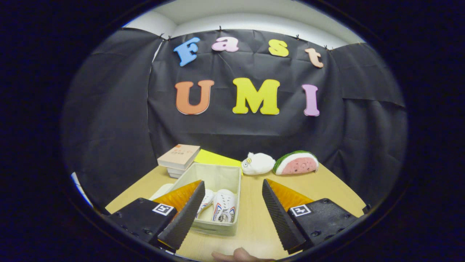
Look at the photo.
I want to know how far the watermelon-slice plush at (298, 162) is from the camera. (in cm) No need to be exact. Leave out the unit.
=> 57
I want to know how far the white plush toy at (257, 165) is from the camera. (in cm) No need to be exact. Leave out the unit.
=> 58
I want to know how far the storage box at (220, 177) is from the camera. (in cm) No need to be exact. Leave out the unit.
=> 42
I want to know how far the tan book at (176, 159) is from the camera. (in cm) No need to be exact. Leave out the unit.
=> 50
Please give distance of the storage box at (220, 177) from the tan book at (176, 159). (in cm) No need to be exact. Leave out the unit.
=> 25
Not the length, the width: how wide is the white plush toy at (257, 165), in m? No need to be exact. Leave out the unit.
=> 0.18
